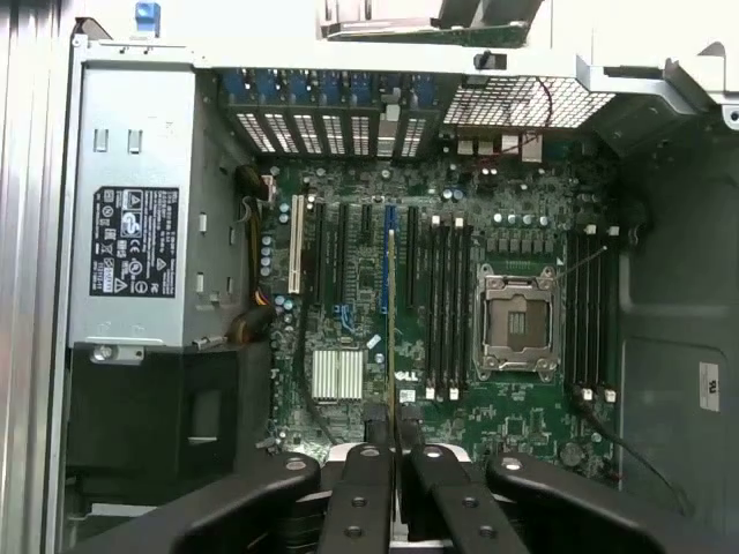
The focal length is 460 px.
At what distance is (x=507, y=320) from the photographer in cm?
40.3

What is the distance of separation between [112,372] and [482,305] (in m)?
0.289

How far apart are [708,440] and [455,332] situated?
0.191 metres

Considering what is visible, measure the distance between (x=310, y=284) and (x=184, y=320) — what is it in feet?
0.489

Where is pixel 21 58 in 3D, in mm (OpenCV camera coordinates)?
(-333, -216, 432)

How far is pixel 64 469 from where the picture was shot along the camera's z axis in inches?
10.30

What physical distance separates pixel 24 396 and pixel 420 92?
17.06 inches

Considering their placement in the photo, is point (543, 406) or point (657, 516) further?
point (543, 406)

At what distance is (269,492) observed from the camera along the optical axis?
0.296 feet

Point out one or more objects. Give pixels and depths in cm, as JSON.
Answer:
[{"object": "empty CPU socket", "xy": [517, 323], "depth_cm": 40.3}, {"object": "small silver heatsink", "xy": [336, 374], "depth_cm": 39.7}]

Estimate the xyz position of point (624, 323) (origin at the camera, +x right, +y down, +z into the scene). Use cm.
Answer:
(22.7, 3.6, 40.0)

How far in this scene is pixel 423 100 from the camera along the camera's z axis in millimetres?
300

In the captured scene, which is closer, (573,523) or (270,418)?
(573,523)

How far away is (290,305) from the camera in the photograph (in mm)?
399

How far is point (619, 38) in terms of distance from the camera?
436 mm

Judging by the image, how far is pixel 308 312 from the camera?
0.406m

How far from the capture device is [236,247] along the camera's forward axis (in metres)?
0.365

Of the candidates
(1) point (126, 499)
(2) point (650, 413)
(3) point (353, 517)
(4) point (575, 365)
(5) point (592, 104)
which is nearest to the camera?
(3) point (353, 517)
